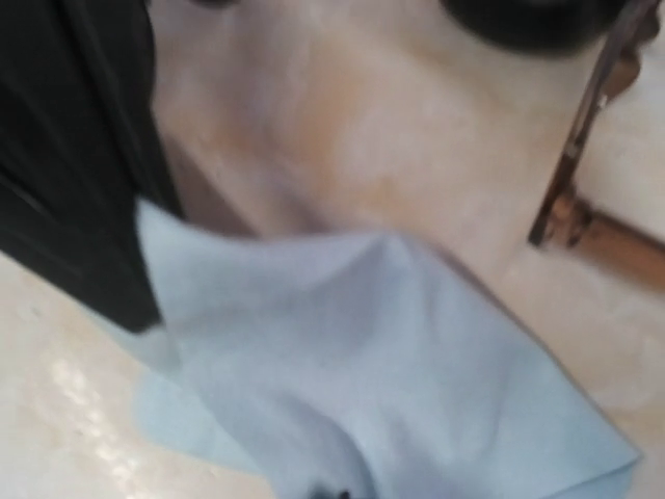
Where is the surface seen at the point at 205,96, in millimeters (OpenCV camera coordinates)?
(-42, -53, 177)

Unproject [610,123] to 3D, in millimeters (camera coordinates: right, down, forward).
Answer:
(90, -41, 155)

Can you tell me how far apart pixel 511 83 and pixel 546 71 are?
0.014m

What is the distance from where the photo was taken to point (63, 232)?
0.276ft

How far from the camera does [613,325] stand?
0.130 meters

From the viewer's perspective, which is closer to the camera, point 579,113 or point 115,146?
point 115,146

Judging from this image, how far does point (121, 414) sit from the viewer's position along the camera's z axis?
0.445ft

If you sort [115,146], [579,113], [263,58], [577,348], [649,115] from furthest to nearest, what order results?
[263,58]
[649,115]
[577,348]
[579,113]
[115,146]

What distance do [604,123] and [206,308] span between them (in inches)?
5.32

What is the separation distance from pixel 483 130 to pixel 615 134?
0.043m

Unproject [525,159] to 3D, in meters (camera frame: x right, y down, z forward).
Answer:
(0.060, -0.027, 0.153)

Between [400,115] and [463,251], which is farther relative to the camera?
[400,115]

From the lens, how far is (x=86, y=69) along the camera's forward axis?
76 millimetres

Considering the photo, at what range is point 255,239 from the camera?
0.497ft

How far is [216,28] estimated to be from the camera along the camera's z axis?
0.623 feet

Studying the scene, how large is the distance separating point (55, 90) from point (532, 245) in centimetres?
11.9

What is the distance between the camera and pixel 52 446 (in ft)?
0.439

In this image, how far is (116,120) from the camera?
8.0cm

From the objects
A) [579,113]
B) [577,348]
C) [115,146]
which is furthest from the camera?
[577,348]

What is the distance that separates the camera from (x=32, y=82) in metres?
0.067

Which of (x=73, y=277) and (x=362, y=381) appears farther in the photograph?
(x=362, y=381)

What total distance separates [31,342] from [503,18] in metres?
0.174

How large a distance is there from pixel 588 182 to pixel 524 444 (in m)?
0.079
